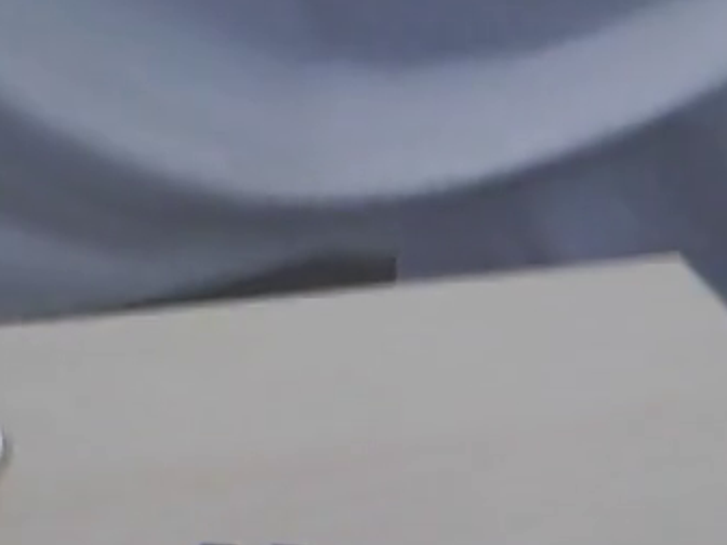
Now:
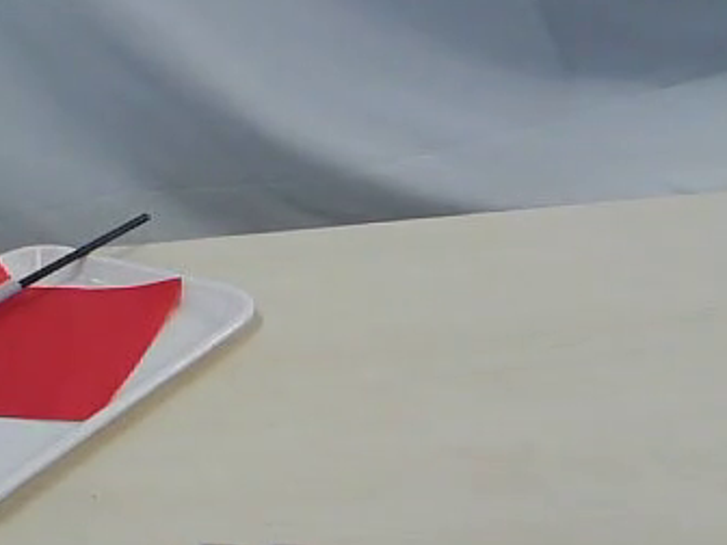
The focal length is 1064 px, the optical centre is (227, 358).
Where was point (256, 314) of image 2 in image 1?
[5, 447]
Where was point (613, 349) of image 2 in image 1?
[341, 489]
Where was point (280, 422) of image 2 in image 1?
out of view
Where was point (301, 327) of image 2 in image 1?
[51, 462]
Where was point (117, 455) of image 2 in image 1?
out of view
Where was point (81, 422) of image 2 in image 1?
out of view
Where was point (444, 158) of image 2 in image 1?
[198, 173]
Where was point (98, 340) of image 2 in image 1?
out of view
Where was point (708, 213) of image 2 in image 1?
[430, 309]
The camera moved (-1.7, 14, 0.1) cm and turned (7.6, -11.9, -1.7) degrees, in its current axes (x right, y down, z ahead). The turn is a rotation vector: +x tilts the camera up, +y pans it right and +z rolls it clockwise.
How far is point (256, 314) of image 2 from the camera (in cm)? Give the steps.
Same point in image 1: (5, 447)
Lens distortion: small
Without the rotation = (5, 447) rotated by (-7.6, 11.9, 1.7) degrees = (223, 585)
Shift in y = 585 − 314 = 271 px
Pixels from centre = 585 − 358 = 227 px
Depth = (focal length × move down − pixels from centre × move ahead) / shift = (1064 × 14 − 227 × 0.1) / 271 = (14896 − 22.7) / 271 = 14873.3 / 271 = 54.9 cm
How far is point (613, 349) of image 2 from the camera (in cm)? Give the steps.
Same point in image 1: (341, 489)
Lens distortion: small
Without the rotation = (341, 489) rotated by (-7.6, 11.9, 1.7) degrees = (573, 653)
Shift in y = 653 − 349 = 304 px
Pixels from centre = 653 − 358 = 295 px
Depth = (focal length × move down − pixels from centre × move ahead) / shift = (1064 × 14 − 295 × 0.1) / 304 = (14896 − 29.5) / 304 = 14866.5 / 304 = 48.9 cm
